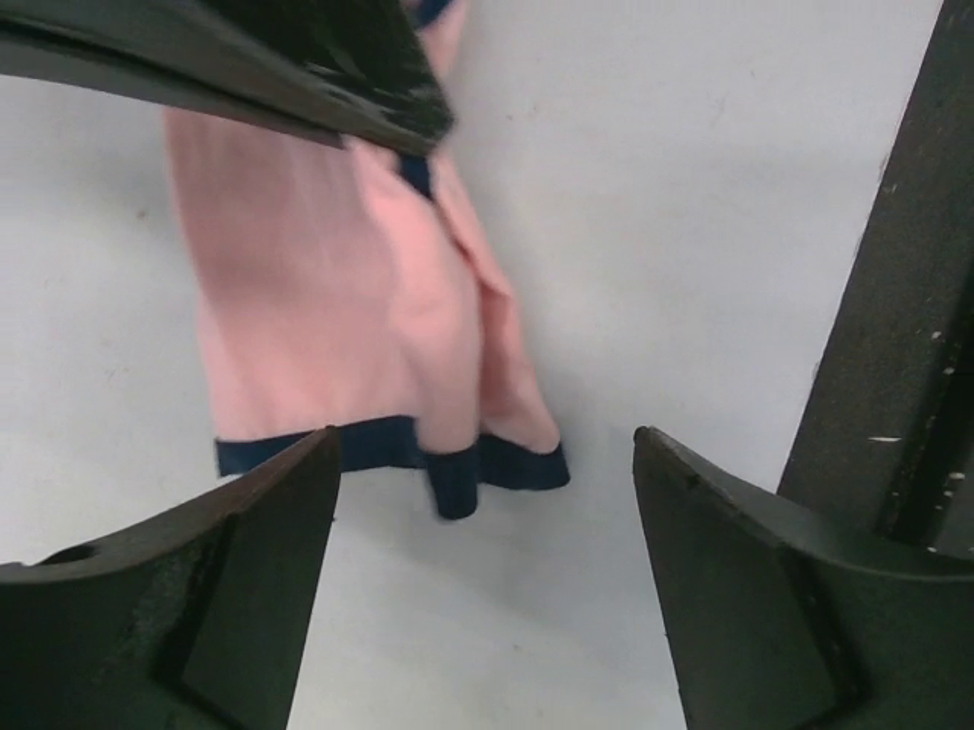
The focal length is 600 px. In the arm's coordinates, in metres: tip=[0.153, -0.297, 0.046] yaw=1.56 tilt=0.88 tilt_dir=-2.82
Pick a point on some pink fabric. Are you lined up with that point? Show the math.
Pink fabric: at (356, 303)
Spot straight below the gripper: (484, 440)
Offset right in the picture ≈ -0.057 m
Offset up in the picture ≈ 0.036 m
Picture right, in the arm's axes = (cos(yaw), sin(yaw)) = (cos(1.56), sin(1.56)) = (0.011, 1.000)
Picture up, in the arm's axes = (-sin(yaw), cos(yaw)) = (-1.000, 0.011)
Move = offset right × picture right + offset up × picture up = -0.057 × (0.011, 1.000) + 0.036 × (-1.000, 0.011) = (-0.037, -0.057) m
Goal = tip + move = (0.153, -0.297) + (-0.037, -0.057) = (0.116, -0.354) m
Distance to move = √((-0.037)² + (-0.057)²) = 0.068 m
Lined up (within 0.02 m)? 0.068 ≥ 0.02, so no
